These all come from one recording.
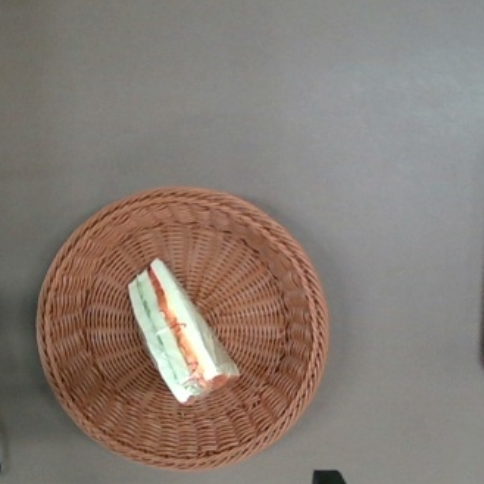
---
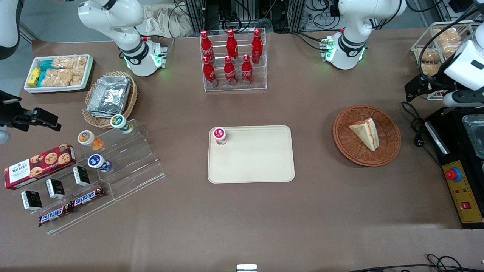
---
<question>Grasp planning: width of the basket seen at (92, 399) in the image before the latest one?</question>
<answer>29.2 cm</answer>
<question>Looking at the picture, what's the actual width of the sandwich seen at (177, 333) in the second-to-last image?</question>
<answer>5.9 cm</answer>
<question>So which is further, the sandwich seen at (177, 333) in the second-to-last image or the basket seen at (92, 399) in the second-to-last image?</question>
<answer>the basket</answer>
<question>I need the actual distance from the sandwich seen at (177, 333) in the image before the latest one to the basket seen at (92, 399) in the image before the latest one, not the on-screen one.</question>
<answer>15.2 cm</answer>
